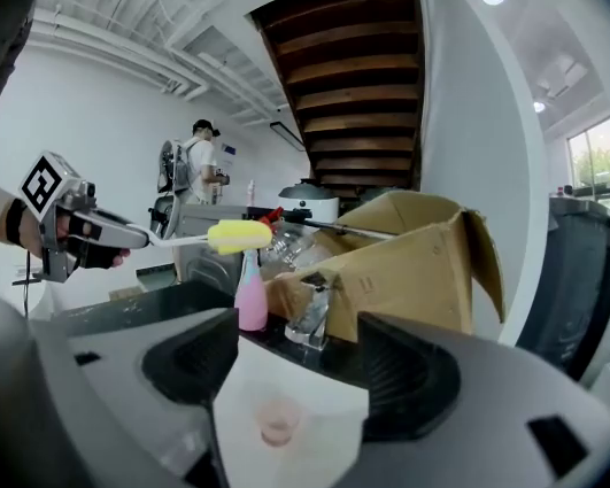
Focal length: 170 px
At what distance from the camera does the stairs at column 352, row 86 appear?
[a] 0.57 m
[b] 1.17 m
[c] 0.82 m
b
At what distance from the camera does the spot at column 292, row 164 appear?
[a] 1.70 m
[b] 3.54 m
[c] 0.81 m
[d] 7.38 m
b
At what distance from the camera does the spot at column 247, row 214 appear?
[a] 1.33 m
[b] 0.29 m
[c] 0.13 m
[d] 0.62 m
d
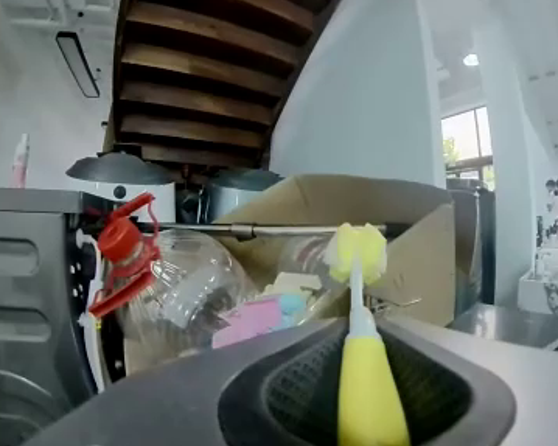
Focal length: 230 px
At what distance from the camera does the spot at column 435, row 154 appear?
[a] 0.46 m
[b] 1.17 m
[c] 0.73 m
c
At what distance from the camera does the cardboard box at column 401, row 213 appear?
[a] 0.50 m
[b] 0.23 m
a
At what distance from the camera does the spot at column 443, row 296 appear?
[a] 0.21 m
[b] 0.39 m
b
